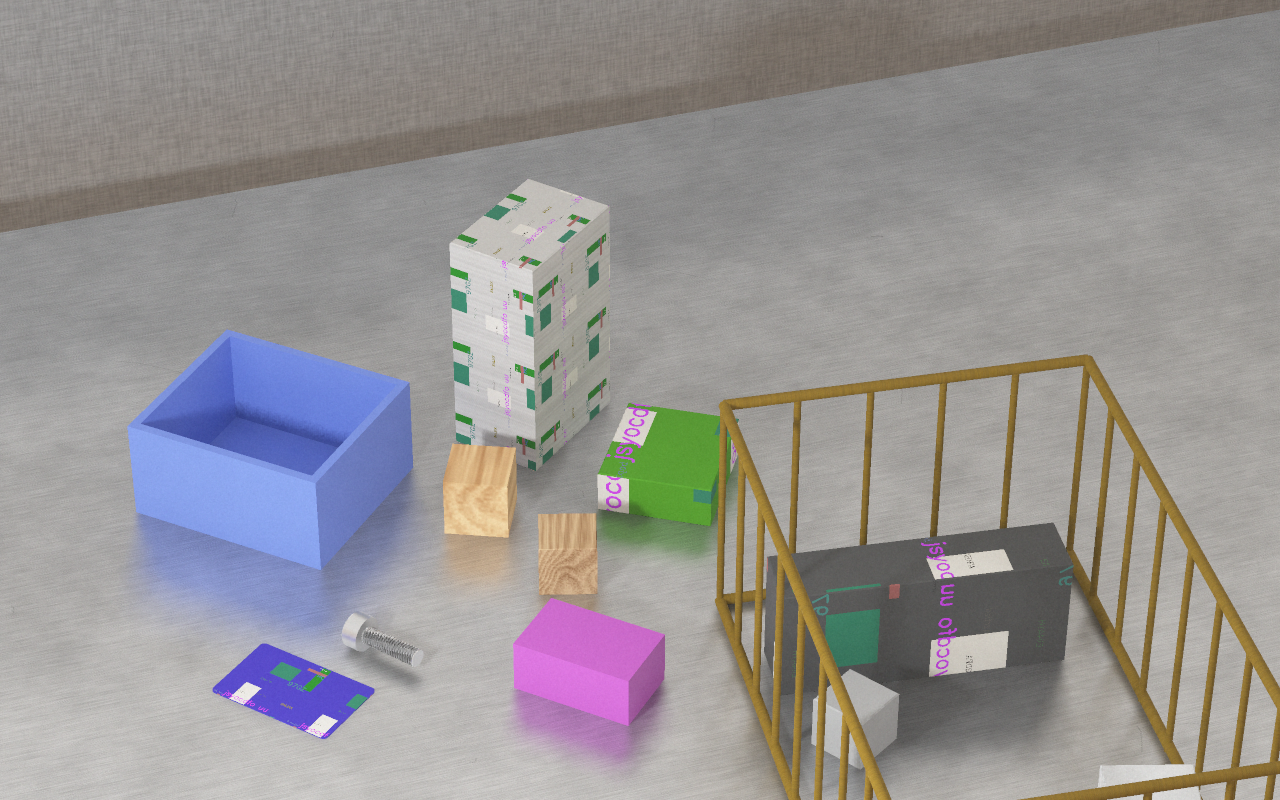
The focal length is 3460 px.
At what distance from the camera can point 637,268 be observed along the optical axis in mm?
2492

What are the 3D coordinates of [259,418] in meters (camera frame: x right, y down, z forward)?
(-0.256, 0.012, 2.328)

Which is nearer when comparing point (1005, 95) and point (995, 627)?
point (995, 627)

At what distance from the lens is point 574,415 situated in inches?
91.17

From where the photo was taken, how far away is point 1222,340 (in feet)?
7.940

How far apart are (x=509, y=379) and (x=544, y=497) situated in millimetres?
81

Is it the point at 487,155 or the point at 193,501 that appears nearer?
the point at 193,501

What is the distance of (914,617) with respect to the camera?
2.092 meters

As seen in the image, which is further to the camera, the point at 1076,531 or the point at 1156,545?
the point at 1076,531

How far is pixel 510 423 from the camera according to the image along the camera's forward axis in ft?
7.488

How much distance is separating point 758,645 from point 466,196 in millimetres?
611

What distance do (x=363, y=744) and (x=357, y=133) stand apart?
0.770 m

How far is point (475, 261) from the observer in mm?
2223

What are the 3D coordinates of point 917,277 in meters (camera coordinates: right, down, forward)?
(0.199, -0.088, 2.484)

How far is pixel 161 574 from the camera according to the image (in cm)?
220.3

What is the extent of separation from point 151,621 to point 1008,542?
1.757ft

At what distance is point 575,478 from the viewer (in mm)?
2287
